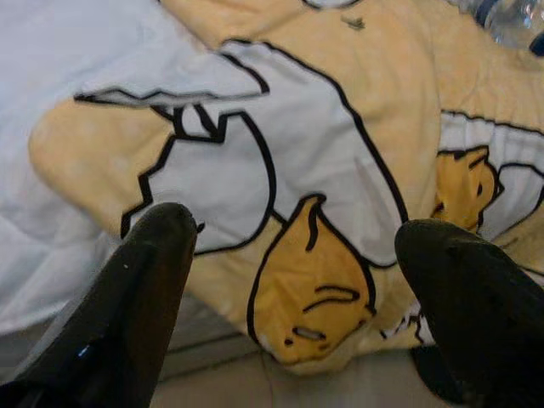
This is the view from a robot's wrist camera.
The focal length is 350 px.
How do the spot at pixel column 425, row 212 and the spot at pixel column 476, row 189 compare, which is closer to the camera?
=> the spot at pixel column 425, row 212
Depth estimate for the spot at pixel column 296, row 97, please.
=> roughly 258 mm
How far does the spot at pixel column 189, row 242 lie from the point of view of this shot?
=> roughly 93 mm
